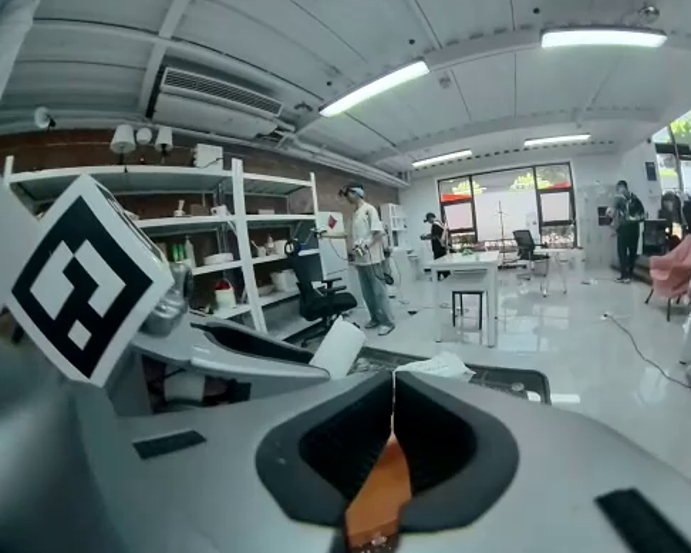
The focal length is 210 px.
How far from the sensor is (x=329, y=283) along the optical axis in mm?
2587

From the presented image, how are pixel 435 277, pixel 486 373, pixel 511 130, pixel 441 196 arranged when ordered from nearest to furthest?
pixel 486 373, pixel 435 277, pixel 511 130, pixel 441 196

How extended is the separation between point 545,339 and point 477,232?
3564mm

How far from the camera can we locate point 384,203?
508.0 cm

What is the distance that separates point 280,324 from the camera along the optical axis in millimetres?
2669

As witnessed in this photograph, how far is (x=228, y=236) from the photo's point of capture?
2.479 metres

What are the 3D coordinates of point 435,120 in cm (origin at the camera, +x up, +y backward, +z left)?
(248.4, -268.4, -131.0)

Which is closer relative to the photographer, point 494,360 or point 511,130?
point 494,360

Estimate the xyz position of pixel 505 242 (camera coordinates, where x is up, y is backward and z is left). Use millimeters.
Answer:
(766, -3925, -3563)

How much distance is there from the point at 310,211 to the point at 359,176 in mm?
2143

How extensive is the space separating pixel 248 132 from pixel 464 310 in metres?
3.518

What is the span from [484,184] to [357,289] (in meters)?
3.683

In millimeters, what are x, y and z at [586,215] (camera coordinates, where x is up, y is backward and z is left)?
(1242, -2538, -4796)

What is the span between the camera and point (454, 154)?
3267 mm

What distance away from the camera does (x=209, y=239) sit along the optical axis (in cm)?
234.4

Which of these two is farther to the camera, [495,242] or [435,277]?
[495,242]

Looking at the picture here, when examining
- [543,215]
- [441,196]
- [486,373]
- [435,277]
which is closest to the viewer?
[486,373]

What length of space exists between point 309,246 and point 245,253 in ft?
3.087

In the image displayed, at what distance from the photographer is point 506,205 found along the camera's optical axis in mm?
3702

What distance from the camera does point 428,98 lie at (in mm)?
2164

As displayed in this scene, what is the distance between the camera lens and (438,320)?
1874mm

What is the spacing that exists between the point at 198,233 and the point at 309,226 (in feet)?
4.390

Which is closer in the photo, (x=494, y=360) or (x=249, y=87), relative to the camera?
(x=494, y=360)
